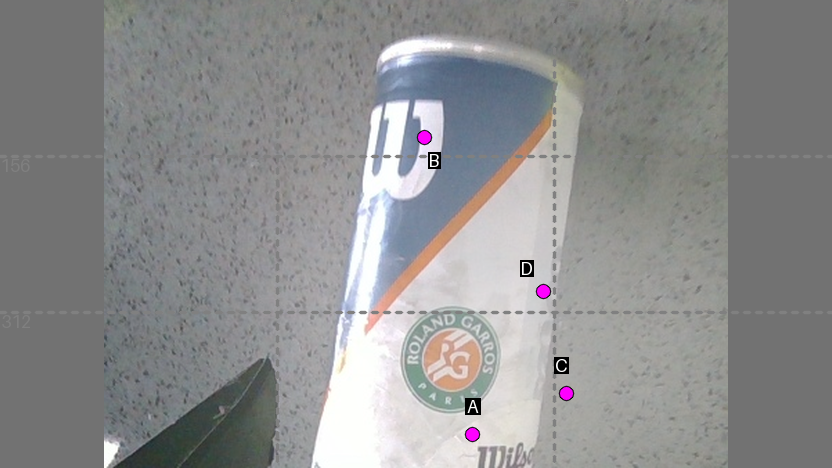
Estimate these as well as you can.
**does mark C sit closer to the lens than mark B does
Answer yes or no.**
no

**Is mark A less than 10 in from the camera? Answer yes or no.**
yes

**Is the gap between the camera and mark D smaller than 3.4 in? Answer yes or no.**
no

